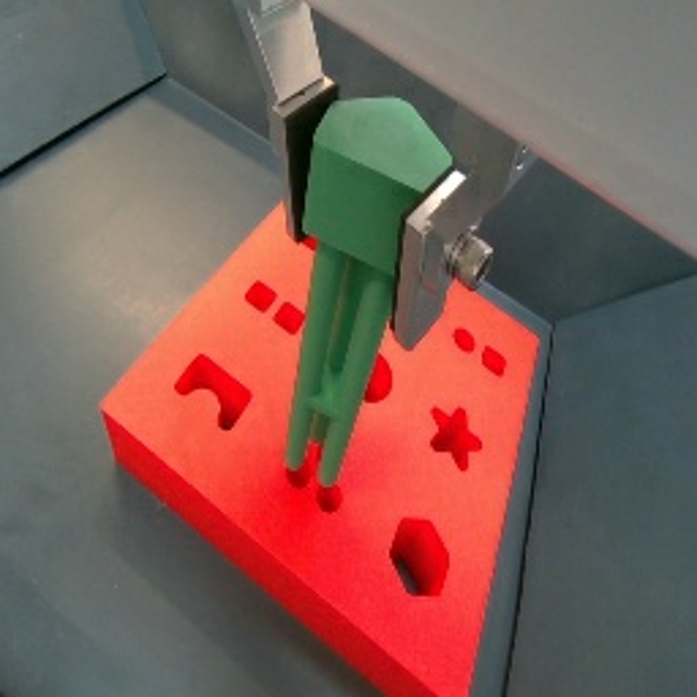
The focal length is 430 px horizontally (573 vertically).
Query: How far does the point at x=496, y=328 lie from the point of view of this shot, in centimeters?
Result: The point at x=496, y=328 sits about 34.5 cm away.
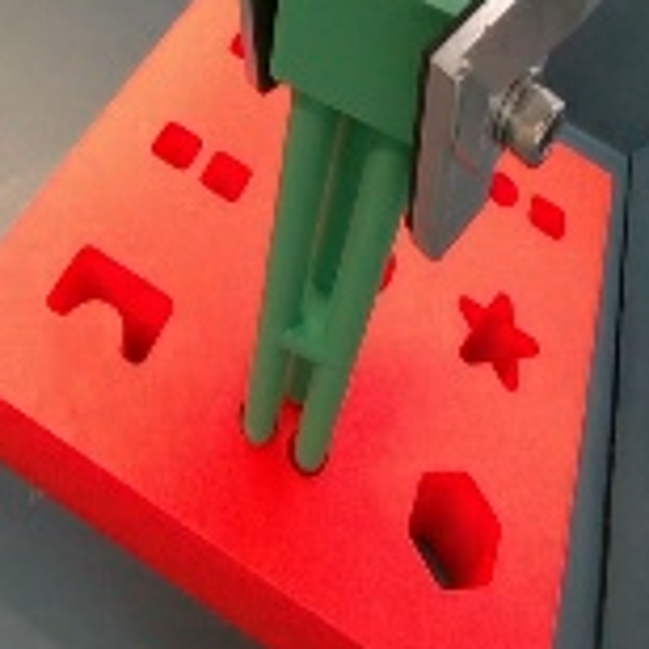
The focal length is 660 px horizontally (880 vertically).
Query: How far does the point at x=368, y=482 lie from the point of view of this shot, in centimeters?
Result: The point at x=368, y=482 sits about 24.2 cm away.
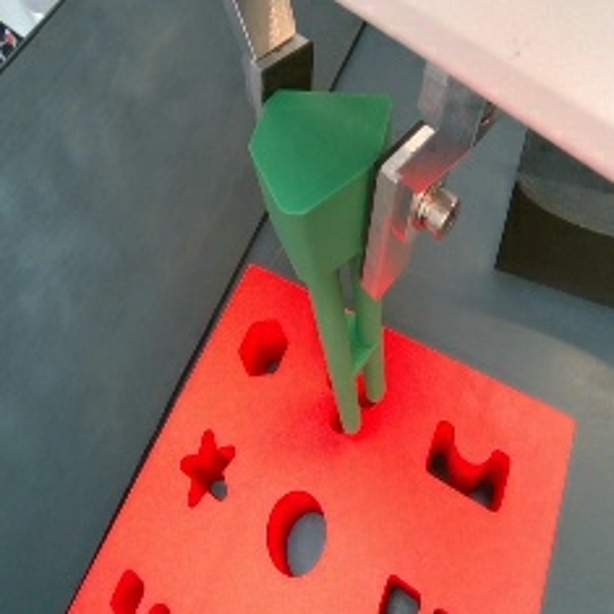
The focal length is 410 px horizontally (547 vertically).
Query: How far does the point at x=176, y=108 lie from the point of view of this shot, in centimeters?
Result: The point at x=176, y=108 sits about 35.7 cm away.
